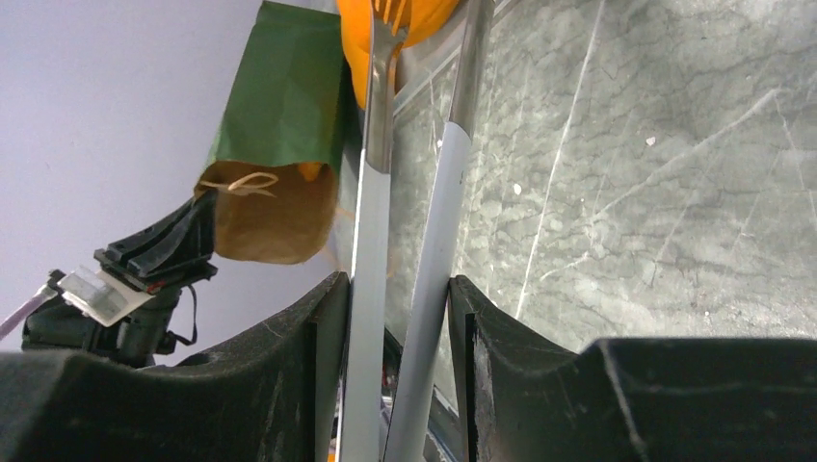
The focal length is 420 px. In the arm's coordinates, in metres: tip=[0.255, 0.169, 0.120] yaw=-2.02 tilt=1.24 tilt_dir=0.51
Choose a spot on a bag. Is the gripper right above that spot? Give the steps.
Bag: at (276, 151)
Where the gripper would land: (399, 281)
Offset right in the picture ≈ -0.337 m
Offset up in the picture ≈ 0.011 m
Picture right, in the arm's axes = (cos(yaw), sin(yaw)) = (cos(-2.02), sin(-2.02)) = (-0.434, -0.901)
Picture up, in the arm's axes = (-sin(yaw), cos(yaw)) = (0.901, -0.434)
Move = offset right × picture right + offset up × picture up = -0.337 × (-0.434, -0.901) + 0.011 × (0.901, -0.434) = (0.156, 0.299) m
Target = tip + move = (0.255, 0.169) + (0.156, 0.299) = (0.411, 0.468) m
Distance to move = √(0.156² + 0.299²) = 0.337 m
Lined up (within 0.02 m)? 0.337 ≥ 0.02, so no
